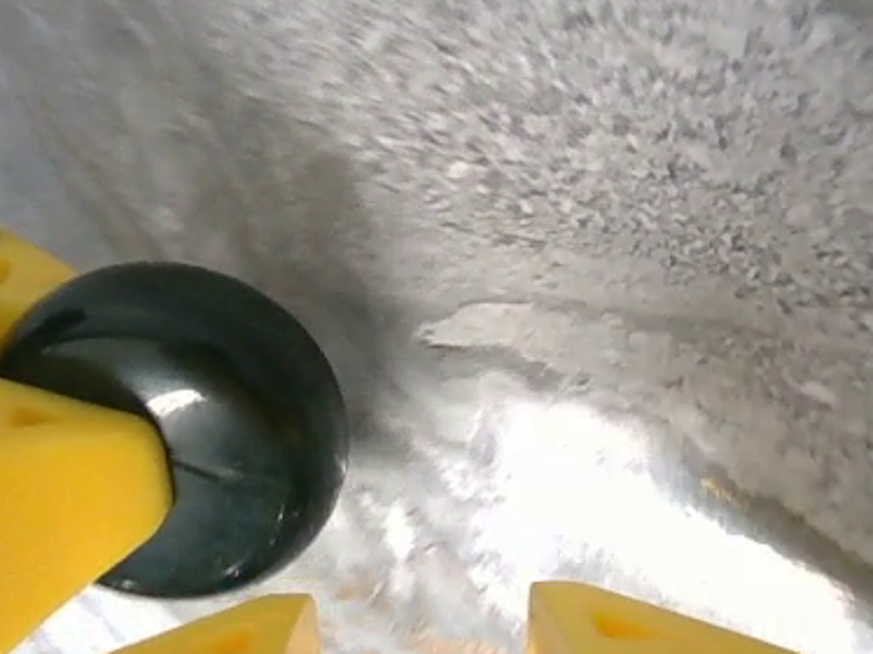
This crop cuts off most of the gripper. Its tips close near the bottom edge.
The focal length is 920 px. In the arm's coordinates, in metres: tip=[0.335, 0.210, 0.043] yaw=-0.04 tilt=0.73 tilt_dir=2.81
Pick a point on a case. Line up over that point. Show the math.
Case: at (211, 423)
Spot straight below the gripper: (574, 517)
Error right in the image ≈ -0.034 m
Error up in the image ≈ 0.015 m
Image right, in the arm's axes = (cos(yaw), sin(yaw)) = (cos(-0.04), sin(-0.04)) = (0.999, -0.040)
Image up, in the arm's axes = (-sin(yaw), cos(yaw)) = (0.040, 0.999)
Move = error right × image right + error up × image up = -0.034 × (0.999, -0.040) + 0.015 × (0.040, 0.999) = (-0.033, 0.016) m
New position = tip + move = (0.335, 0.210) + (-0.033, 0.016) = (0.302, 0.226) m
Distance to move = √((-0.033)² + 0.016²) = 0.037 m
Lined up to begin with (within 0.02 m)? 0.037 ≥ 0.02, so no
